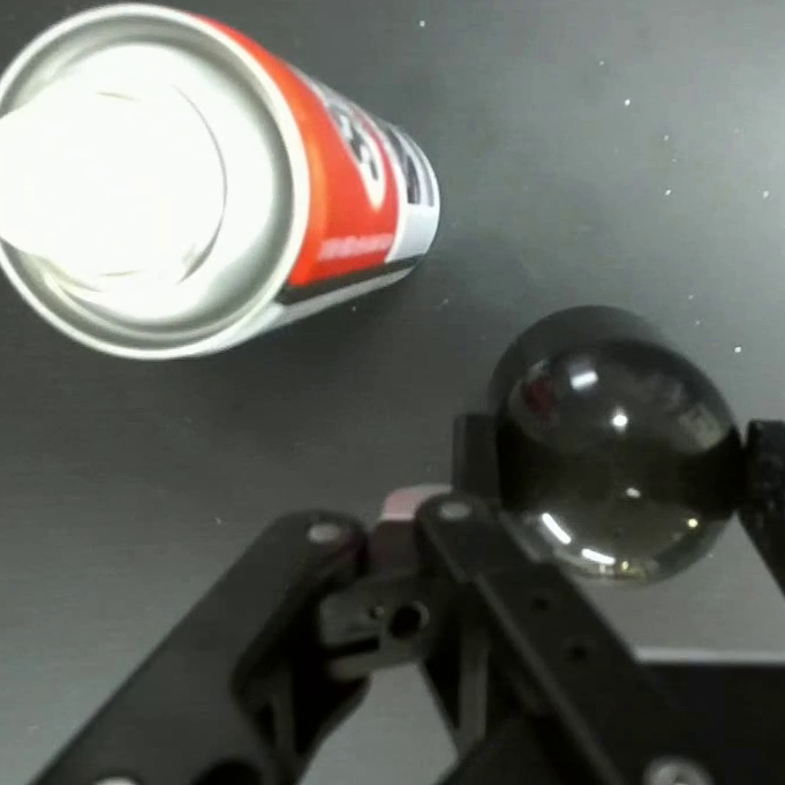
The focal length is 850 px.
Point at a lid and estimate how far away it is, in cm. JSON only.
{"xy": [100, 172], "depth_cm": 11.7}
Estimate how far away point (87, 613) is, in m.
0.298
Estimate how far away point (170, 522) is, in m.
0.289
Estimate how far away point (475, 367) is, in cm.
26.9
